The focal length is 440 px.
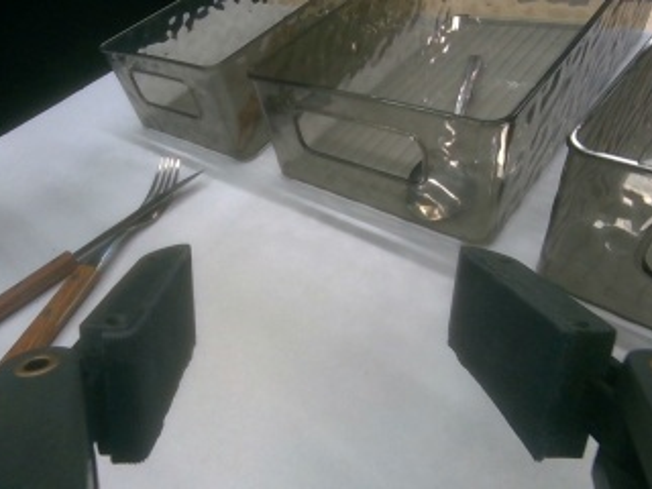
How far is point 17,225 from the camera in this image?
326mm

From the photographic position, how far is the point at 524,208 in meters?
0.25

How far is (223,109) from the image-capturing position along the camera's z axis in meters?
0.30

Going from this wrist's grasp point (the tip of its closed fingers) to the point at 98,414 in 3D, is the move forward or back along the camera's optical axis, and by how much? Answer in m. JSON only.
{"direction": "back", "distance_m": 0.048}

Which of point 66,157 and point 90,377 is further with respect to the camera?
point 66,157

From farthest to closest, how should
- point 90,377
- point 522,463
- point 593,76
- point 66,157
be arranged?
point 66,157 → point 593,76 → point 522,463 → point 90,377

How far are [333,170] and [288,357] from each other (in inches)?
4.57

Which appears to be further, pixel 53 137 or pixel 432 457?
pixel 53 137

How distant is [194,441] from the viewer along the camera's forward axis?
0.19 metres

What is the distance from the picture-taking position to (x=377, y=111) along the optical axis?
21.4 centimetres

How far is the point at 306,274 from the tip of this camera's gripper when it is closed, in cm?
13.4

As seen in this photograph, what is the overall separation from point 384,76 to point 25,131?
371mm

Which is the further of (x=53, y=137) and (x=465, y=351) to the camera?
(x=53, y=137)

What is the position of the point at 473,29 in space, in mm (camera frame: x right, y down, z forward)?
(128, -189, 402)

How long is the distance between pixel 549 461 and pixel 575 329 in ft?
0.41

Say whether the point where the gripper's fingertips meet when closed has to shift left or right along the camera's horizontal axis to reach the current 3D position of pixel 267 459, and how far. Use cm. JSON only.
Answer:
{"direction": "left", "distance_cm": 2.2}

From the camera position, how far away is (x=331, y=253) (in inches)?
10.01

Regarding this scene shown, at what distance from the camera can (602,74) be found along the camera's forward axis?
0.28 meters

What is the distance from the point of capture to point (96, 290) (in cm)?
26.4

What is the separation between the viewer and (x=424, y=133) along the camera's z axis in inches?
8.11

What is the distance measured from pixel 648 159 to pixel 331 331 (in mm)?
201

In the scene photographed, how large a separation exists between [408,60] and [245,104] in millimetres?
162

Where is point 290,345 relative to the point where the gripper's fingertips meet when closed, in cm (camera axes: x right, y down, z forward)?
(-1.6, 4.3, 10.4)

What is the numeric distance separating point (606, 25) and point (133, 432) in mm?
286

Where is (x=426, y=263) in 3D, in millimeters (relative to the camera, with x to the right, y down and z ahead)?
(52, 10, 238)

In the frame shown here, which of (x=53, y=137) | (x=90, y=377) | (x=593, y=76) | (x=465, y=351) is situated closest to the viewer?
(x=90, y=377)

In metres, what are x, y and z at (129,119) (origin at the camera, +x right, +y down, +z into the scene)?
(-0.191, -0.122, 0.413)
